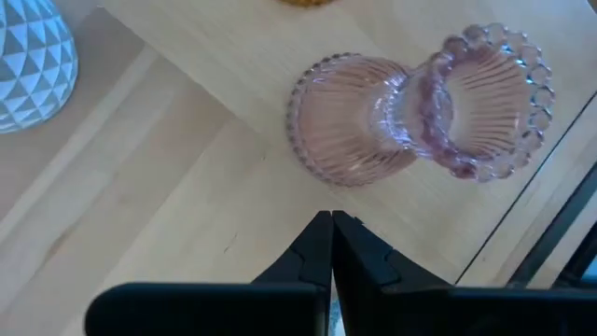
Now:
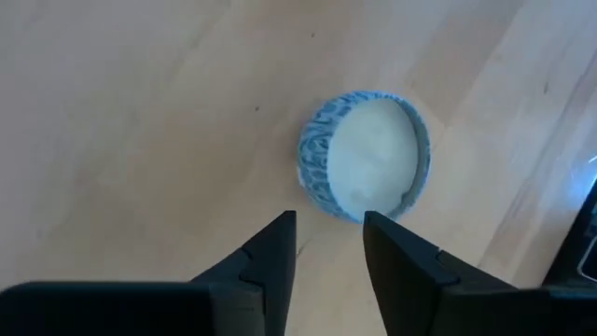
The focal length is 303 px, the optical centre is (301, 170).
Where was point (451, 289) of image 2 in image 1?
on the gripper
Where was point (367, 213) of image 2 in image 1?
on the gripper
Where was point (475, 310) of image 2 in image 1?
on the gripper
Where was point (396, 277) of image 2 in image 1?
on the gripper
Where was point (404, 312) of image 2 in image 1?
on the gripper
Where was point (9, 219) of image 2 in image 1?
out of view
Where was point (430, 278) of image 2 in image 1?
on the gripper
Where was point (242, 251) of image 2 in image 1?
on the gripper
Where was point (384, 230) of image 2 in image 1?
on the gripper
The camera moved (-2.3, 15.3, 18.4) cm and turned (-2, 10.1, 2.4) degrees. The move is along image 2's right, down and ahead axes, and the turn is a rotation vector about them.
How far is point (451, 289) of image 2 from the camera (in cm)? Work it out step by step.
Same point in image 1: it moves with the camera, so can't triangulate
Depth ≈ 5.6 cm
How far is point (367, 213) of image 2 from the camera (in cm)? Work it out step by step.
Same point in image 1: it moves with the camera, so can't triangulate
Depth ≈ 10.4 cm
